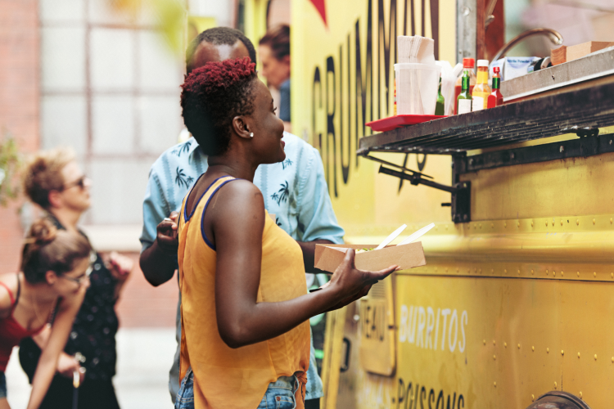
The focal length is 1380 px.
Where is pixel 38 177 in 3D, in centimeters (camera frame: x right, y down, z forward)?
(-212, -22, 1091)

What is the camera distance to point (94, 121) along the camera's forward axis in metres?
18.6

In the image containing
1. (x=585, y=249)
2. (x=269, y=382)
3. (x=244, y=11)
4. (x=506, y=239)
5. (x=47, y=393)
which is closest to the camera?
(x=269, y=382)

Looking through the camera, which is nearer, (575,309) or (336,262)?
(336,262)

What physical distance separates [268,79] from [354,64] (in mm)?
3819

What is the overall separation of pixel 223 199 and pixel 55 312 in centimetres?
736

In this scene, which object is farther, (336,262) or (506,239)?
(506,239)

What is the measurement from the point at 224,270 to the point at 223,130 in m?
0.45

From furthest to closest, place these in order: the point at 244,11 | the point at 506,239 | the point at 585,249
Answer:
the point at 244,11 → the point at 506,239 → the point at 585,249

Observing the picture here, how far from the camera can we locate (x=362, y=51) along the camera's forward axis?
21.7 ft

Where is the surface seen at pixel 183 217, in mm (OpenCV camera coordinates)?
(-284, 31, 3184)

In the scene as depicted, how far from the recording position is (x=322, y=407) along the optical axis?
7113 mm

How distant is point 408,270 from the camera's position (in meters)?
5.79

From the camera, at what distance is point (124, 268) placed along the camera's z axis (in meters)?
10.5

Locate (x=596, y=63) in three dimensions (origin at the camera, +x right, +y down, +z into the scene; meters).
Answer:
(0.67, -0.33, 3.19)

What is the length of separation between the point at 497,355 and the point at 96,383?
229 inches

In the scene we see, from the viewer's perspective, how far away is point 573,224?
387 centimetres

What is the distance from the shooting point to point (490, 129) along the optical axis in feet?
12.5

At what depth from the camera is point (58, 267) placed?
10.1 meters

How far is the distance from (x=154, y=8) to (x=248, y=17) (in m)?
6.49

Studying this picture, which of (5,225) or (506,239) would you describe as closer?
(506,239)

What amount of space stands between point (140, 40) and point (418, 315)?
13.5 meters

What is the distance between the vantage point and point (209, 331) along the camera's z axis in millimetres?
2934
